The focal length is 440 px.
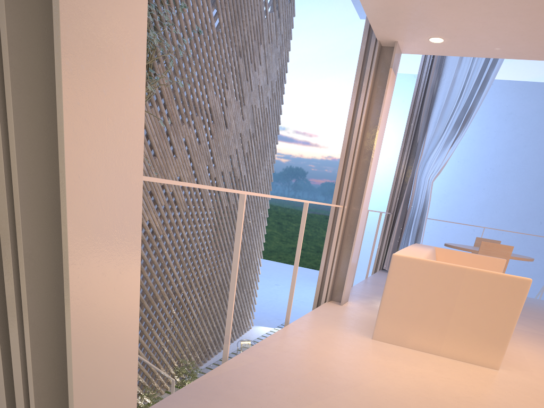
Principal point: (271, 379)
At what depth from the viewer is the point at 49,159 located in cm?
59

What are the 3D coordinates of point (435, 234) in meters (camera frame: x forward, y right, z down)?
(9.30, 3.48, -3.10)

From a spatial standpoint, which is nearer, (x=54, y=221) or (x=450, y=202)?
(x=54, y=221)

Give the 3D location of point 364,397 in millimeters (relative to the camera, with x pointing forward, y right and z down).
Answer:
(1243, 262, 51)

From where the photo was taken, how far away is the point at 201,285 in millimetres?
4543

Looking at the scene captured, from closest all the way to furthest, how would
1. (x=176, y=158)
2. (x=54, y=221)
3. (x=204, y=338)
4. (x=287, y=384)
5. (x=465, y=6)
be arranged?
(x=54, y=221)
(x=287, y=384)
(x=465, y=6)
(x=176, y=158)
(x=204, y=338)

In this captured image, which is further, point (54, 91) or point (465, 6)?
point (465, 6)

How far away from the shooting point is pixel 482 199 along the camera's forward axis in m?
8.80

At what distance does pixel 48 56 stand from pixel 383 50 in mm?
1941

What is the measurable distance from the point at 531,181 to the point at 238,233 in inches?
371

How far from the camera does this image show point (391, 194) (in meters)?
3.75

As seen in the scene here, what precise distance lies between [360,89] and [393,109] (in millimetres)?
8301

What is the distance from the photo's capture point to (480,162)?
8613mm

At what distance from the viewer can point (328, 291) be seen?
234 centimetres

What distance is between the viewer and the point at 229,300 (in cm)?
130

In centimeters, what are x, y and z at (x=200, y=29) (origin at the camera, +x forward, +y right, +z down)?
(325, -53, -260)

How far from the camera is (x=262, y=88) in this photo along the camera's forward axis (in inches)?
186

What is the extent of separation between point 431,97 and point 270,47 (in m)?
2.36

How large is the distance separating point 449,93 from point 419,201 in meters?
0.79

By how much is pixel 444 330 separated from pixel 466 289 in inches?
6.7

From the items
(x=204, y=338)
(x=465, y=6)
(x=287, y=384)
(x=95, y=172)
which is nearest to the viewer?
(x=95, y=172)

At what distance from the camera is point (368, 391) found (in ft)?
4.22

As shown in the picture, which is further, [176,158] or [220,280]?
[220,280]
